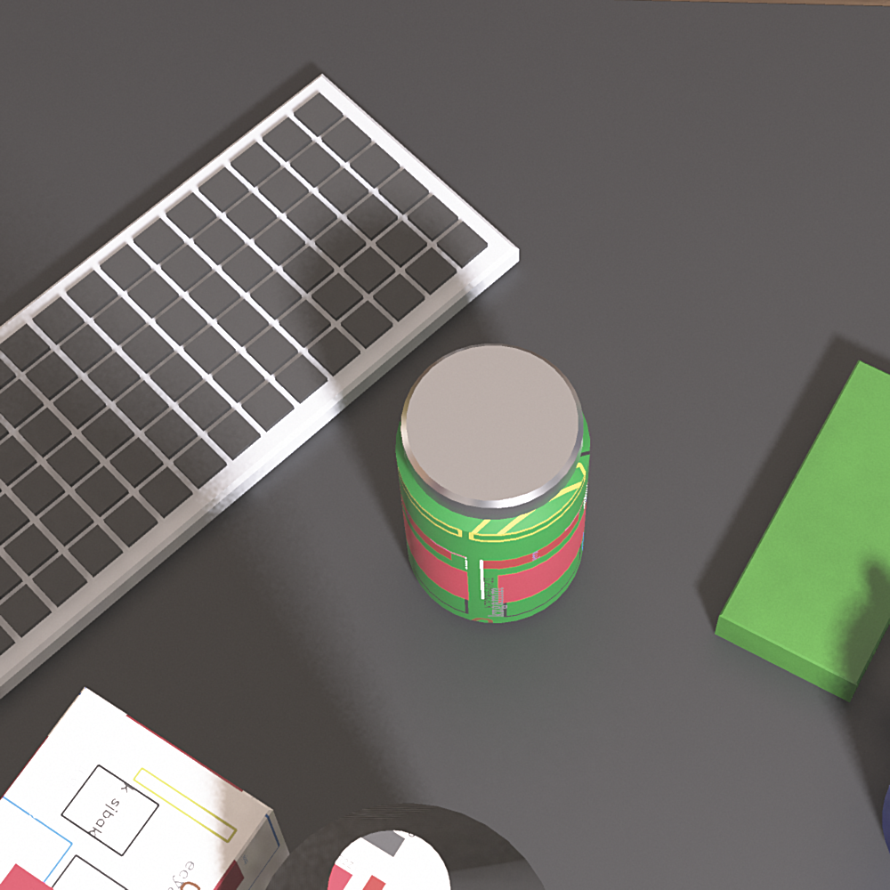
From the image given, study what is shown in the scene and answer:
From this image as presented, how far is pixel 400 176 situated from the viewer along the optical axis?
0.963 metres

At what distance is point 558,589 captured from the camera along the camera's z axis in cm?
87.9

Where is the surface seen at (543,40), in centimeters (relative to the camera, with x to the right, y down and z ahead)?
(4.6, -19.0, 101.2)

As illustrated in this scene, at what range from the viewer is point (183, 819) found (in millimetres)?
637

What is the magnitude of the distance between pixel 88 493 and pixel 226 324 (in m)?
0.096

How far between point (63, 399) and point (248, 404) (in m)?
0.079

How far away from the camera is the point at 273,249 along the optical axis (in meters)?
0.949

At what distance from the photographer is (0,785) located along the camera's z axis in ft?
2.846

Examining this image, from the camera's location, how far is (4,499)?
2.959 ft

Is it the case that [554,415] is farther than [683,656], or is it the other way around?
[683,656]

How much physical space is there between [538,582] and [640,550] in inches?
2.60

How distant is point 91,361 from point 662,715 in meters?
0.286

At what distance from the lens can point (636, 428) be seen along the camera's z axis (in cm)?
92.6

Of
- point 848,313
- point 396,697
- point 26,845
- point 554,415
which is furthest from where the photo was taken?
point 848,313

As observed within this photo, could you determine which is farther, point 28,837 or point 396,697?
point 396,697

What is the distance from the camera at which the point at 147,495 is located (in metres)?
0.901

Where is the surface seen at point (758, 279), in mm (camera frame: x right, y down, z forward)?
(139, -73, 955)
